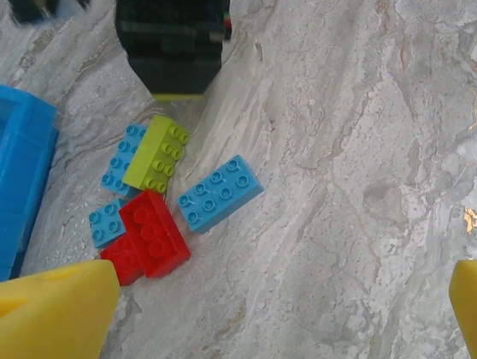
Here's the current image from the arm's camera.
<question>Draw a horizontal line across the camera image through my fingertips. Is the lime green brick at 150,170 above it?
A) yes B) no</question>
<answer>A)</answer>
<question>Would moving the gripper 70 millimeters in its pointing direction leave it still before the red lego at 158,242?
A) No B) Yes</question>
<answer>B)</answer>
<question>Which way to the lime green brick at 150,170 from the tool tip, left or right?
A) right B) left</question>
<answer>B)</answer>
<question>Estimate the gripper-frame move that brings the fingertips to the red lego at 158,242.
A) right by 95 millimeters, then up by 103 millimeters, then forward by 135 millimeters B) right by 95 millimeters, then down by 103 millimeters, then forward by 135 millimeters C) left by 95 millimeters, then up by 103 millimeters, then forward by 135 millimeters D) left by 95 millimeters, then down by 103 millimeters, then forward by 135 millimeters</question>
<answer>D)</answer>
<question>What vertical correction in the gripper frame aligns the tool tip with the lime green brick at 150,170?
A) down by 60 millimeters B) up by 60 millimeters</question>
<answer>A)</answer>
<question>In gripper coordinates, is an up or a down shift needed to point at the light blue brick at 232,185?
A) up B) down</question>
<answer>B)</answer>
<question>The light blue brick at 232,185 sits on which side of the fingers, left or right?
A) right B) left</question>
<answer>B)</answer>
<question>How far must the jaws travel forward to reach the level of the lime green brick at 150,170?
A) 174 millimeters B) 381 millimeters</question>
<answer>A)</answer>
